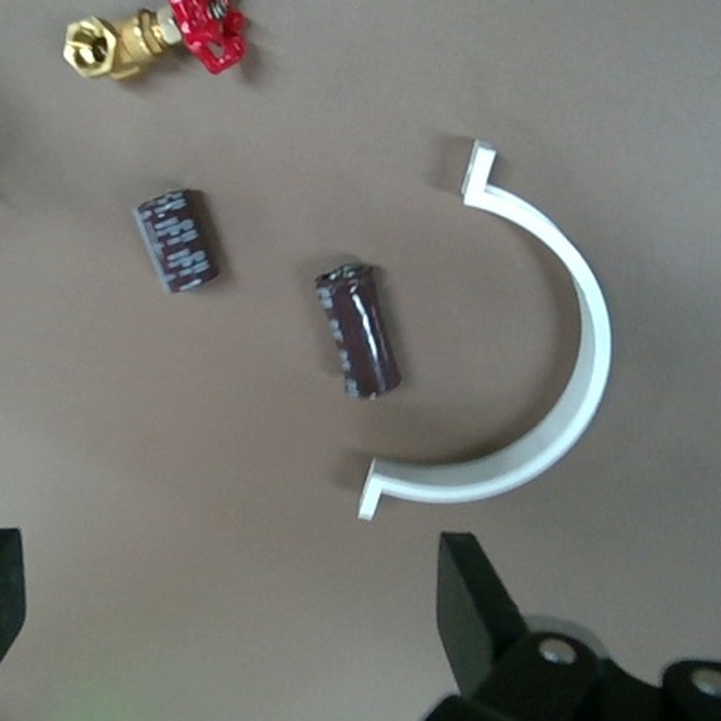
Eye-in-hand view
**Question:** If the white curved bracket started tipping sideways toward the electrolytic capacitor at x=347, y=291, which side of the white curved bracket, left or right as the camera sees it, would need a brace?
**Answer:** Left

**Question:** Reading the photo as a north-up map, which of the white curved bracket or the red-handled brass valve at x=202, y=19 would you reach first when walking in from its northern edge?
**Answer:** The red-handled brass valve

**Question:** Sliding the camera sideways to get the white curved bracket out of the shot quickest, which way should it move, right or left?
**Answer:** Left

**Question:** If the frame were rotated by two half-turns, where would the electrolytic capacitor sit relative to the red-handled brass valve, right or left?
**Answer:** Right

